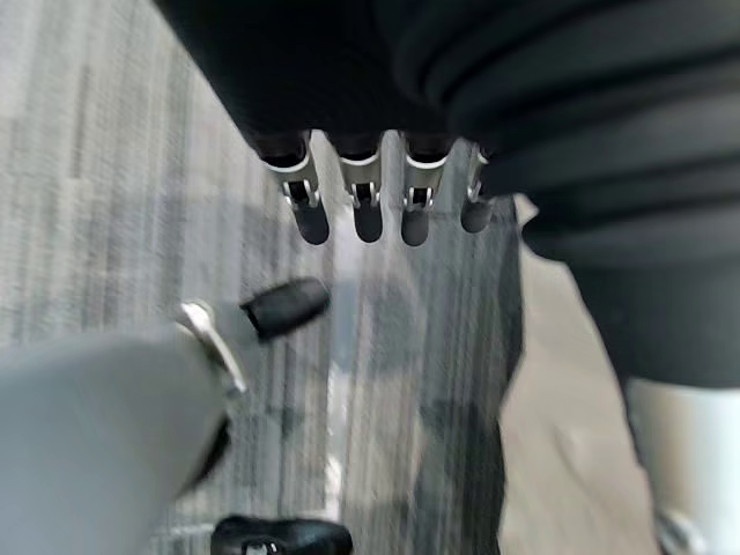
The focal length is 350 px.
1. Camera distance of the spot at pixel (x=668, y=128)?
41 mm.
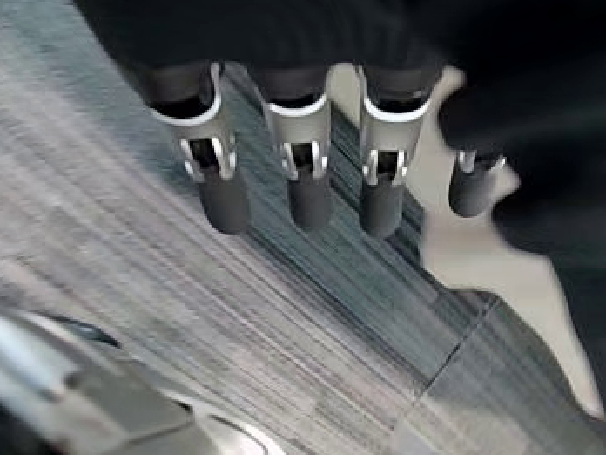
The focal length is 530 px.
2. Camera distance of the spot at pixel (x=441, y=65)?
94 mm.
